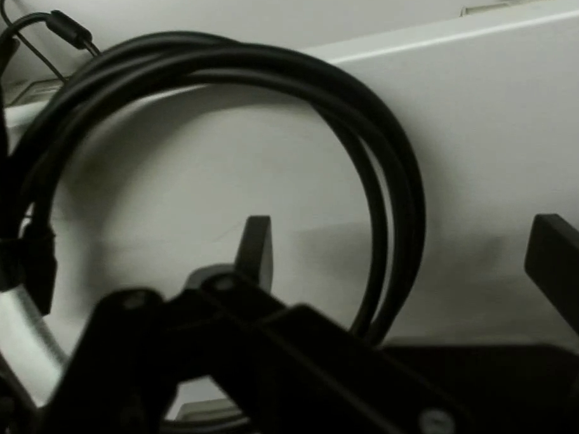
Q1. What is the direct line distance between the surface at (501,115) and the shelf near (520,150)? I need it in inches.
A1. ~0.7 inches

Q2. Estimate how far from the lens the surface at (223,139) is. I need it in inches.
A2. ~6.9 inches

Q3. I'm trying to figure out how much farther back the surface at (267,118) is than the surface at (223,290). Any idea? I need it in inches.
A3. ~2.4 inches

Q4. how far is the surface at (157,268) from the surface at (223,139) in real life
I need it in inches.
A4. ~2.9 inches

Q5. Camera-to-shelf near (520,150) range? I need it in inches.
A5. ~6.7 inches

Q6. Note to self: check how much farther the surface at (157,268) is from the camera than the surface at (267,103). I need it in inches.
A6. ~2.0 inches

